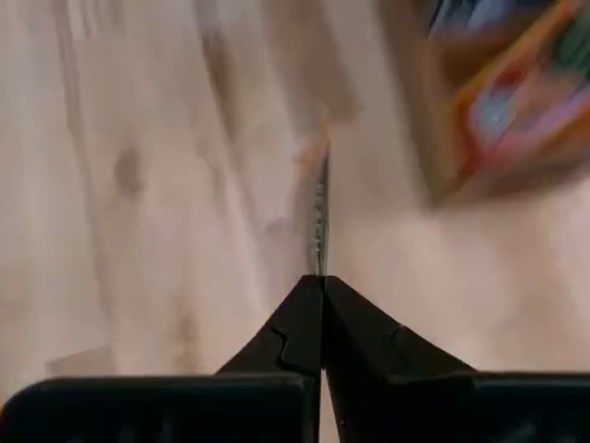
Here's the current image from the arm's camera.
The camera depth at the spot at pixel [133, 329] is 8.8 inches.
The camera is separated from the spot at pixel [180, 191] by 9.5 inches.
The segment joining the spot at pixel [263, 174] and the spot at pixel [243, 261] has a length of 2.1 inches.
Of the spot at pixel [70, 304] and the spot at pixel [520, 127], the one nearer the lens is the spot at pixel [520, 127].
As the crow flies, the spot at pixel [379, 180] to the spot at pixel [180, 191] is 4.7 inches.
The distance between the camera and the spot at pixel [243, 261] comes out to 9.0 inches.
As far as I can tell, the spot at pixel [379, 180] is 9.2 inches from the camera.
